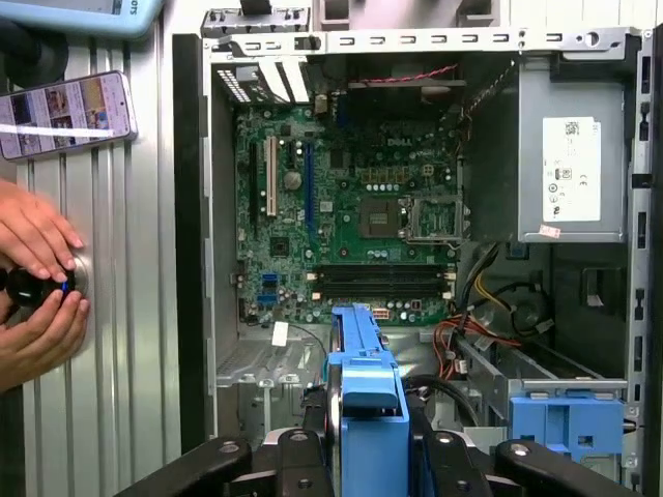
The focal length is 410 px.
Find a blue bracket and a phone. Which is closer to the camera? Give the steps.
Blue bracket: at (376, 418), depth ≈ 12.6 cm
Phone: at (81, 113), depth ≈ 46.6 cm
Depths: 12.6 < 46.6
Closer: blue bracket
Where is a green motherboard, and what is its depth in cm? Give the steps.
Position in the image: (350, 209)
Edges: (238, 213), (463, 218)
Size in pixels = √((463 − 238)² + (218 − 213)²) = 225 px
Physical size ≈ 24.2 cm
Depth = focal length × physical size ÷ size in pixels = 410 × 24.2 ÷ 225 = 44.1 cm
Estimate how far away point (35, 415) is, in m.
0.49
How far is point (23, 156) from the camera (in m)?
0.47
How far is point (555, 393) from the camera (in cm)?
30.9
